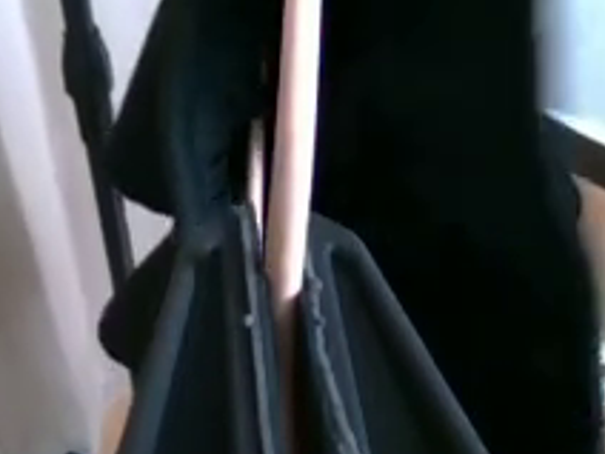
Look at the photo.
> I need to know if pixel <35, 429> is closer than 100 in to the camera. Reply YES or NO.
YES
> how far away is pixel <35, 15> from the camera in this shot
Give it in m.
0.877 m
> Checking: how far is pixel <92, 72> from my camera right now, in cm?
66.7 cm
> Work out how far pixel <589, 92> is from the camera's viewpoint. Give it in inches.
68.3 in
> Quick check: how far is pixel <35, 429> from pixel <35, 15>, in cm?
61.8 cm
